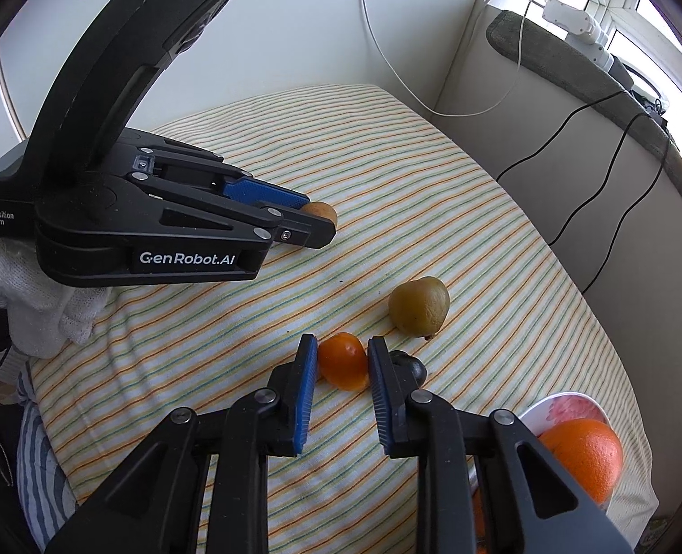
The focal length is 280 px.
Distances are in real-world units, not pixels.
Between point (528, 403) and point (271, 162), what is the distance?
265mm

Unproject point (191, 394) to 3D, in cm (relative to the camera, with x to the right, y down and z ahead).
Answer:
(-7.6, 6.0, 11.7)

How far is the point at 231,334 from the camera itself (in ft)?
0.447

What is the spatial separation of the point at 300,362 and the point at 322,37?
0.345 m

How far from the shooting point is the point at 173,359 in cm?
12.3

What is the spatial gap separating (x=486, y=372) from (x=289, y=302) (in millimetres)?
128

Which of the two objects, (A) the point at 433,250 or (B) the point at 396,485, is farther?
(A) the point at 433,250

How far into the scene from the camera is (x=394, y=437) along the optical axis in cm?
6.7

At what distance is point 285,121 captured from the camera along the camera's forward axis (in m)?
0.240

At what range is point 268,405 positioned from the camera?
7.4 centimetres

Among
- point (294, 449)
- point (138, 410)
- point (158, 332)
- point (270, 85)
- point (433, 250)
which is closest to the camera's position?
point (294, 449)

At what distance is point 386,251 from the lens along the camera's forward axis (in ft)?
0.593

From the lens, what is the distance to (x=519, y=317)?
0.561 ft

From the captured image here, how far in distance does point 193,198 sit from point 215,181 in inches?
2.49

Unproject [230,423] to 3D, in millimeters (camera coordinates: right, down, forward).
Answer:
(-30, 41, 64)

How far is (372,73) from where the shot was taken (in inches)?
12.35

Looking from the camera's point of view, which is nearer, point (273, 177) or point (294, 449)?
point (294, 449)

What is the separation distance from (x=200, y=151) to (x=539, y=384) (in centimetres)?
27.2

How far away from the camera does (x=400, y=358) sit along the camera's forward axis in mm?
128

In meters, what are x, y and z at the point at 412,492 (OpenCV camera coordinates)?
(0.038, 0.114, 0.109)

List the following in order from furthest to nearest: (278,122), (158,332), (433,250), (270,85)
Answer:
(270,85)
(278,122)
(433,250)
(158,332)

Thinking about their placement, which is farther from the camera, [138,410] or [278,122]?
[278,122]

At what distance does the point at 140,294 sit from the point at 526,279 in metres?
0.278
